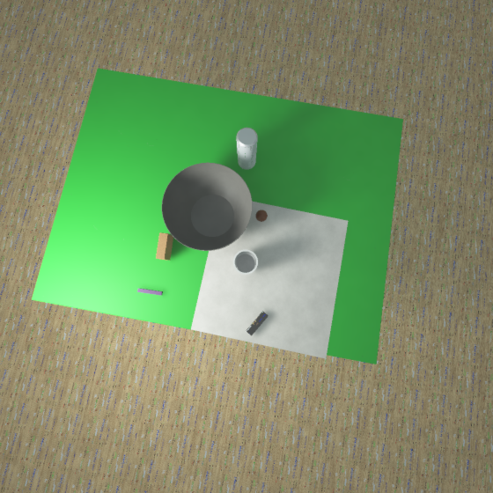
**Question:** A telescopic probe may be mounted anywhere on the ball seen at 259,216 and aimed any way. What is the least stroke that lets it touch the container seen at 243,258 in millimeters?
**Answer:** Approx. 95 millimeters

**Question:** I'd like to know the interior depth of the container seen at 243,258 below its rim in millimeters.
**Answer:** Approx. 71 millimeters

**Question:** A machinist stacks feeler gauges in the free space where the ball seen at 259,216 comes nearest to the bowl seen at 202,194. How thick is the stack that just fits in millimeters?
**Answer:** Approx. 36 millimeters

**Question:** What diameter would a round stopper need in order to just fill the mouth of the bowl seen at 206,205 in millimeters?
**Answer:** Approx. 227 millimeters

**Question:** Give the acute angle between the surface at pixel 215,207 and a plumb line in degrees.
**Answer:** Approx. 90 deg

